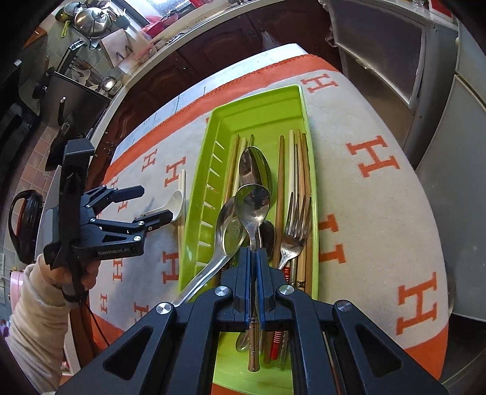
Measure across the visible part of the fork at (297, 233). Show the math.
Actual span ≈ 2.0 cm
Endpoints: (284, 230), (306, 235)
Apparent span = √((306 − 284)² + (235 − 230)²) = 23 px
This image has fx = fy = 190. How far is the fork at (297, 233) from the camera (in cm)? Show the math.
Distance from the camera = focal length × actual span / apparent span = 190 × 2.0 / 23 = 16.5 cm
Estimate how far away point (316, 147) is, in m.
0.19
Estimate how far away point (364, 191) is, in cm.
15.4
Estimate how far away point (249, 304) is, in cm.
7.8
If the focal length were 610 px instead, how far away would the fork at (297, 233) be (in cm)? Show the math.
Distance from the camera = focal length × actual span / apparent span = 610 × 2.0 / 23 = 53.0 cm
